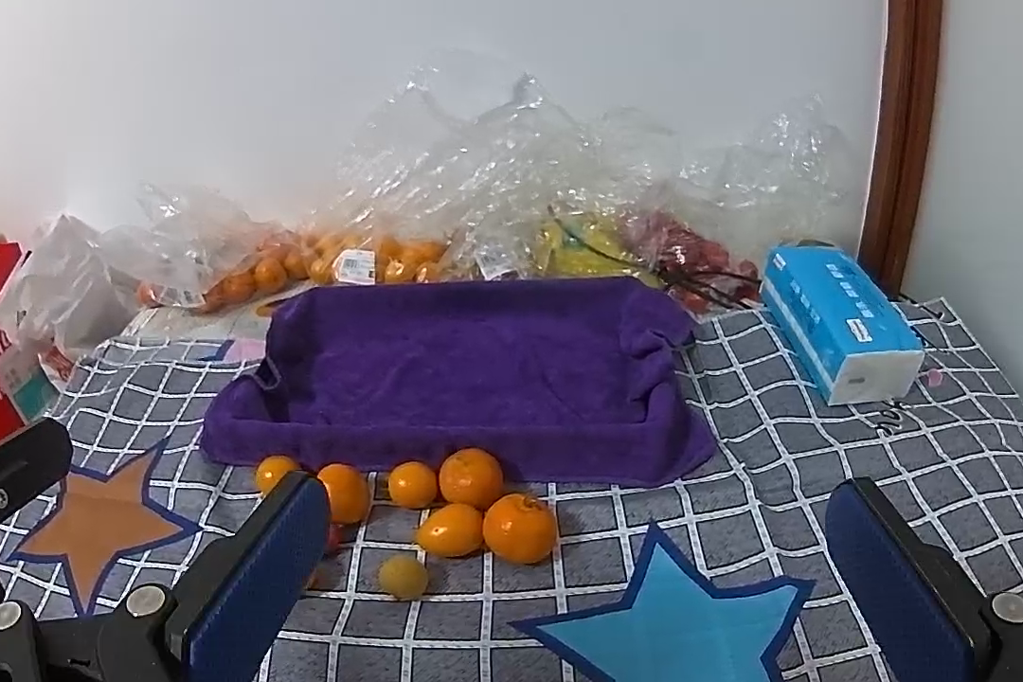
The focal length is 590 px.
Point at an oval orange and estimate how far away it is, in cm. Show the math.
Location: (470, 476)
Edge pixels: (441, 468), (503, 487)
Apparent span = √((503 - 441)² + (487 - 468)²) = 65 px
Real span ≈ 4.2 cm
Distance from the camera = focal length · real span / apparent span = 590 · 4.2 / 65 = 38.1 cm
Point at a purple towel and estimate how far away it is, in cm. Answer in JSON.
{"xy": [554, 378], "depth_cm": 47.9}
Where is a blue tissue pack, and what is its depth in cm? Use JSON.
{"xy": [849, 339], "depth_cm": 41.6}
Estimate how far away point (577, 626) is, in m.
0.288
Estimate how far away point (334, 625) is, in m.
0.279
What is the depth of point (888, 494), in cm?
34.9
